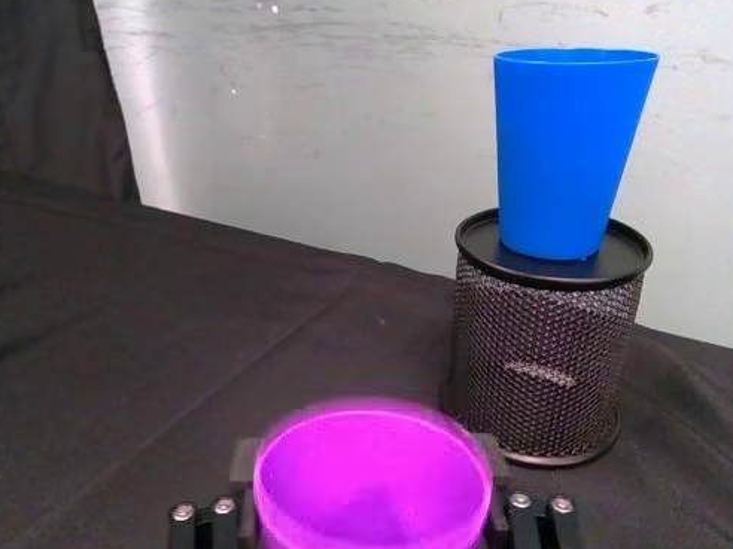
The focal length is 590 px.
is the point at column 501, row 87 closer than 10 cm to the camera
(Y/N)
N

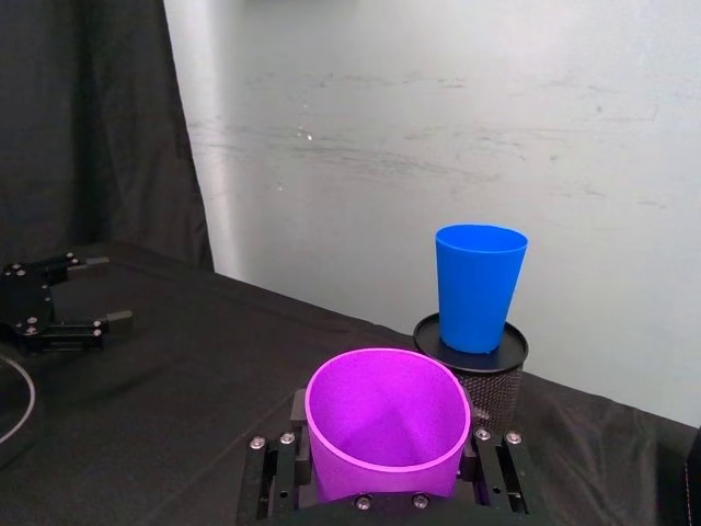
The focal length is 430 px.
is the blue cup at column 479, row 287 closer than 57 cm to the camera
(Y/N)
Y

